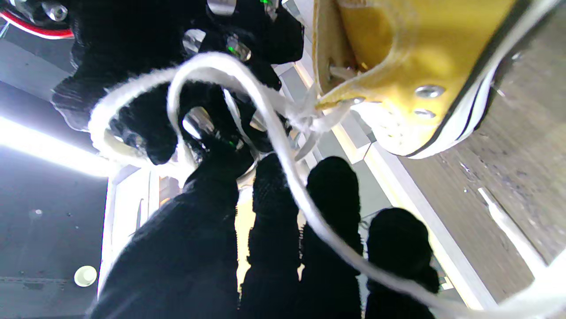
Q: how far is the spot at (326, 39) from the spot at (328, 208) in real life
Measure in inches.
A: approximately 2.7 inches
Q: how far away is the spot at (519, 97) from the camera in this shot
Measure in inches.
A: approximately 4.1 inches
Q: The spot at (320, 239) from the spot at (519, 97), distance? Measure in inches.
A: approximately 4.3 inches
